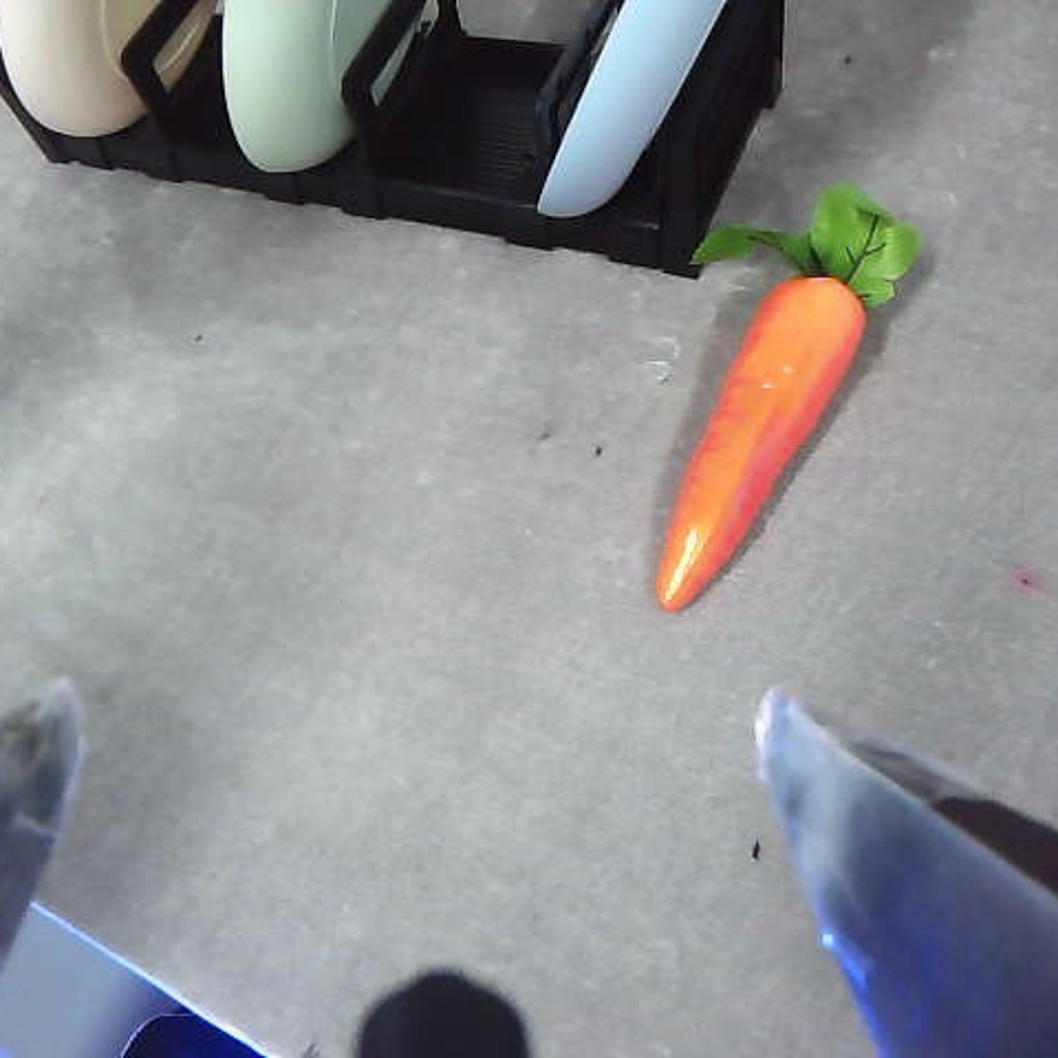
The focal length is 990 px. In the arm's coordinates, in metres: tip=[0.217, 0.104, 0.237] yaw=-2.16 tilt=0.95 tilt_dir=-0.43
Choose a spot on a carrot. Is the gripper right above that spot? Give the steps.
Carrot: pixel (763, 430)
Spot straight below the gripper: (568, 973)
Gap right in the image ~ 0.086 m
Gap up in the image ~ 0.175 m
Image right, in the arm's axes = (cos(yaw), sin(yaw)) = (cos(-2.16), sin(-2.16)) = (-0.556, -0.831)
Image up, in the arm's axes = (-sin(yaw), cos(yaw)) = (0.831, -0.556)
Move = gap right * image right + gap up * image up = 0.086 * (-0.556, -0.831) + 0.175 * (0.831, -0.556) = (0.098, -0.169) m
Goal = tip + move = (0.217, 0.104) + (0.098, -0.169) = (0.315, -0.065) m
Distance to move = sqrt(0.098**2 + (-0.169)**2) = 0.195 m
Lined up (within 0.02 m)? 0.195 >= 0.02, so no
